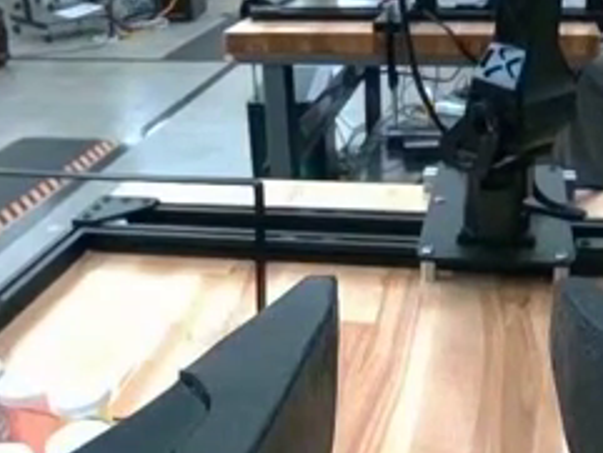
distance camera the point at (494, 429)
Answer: About 49.4 cm from the camera.
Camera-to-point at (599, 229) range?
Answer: Roughly 67.1 cm from the viewpoint.
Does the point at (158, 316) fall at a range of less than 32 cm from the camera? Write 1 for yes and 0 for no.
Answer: 0
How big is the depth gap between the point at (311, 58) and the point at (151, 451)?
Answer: Estimated 160.5 cm.
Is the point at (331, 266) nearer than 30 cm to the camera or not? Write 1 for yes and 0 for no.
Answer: 0
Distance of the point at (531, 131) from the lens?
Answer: 61.3 cm, roughly.
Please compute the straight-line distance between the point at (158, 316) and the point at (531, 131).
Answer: ~32.4 cm
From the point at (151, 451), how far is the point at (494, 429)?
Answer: 46.3 cm
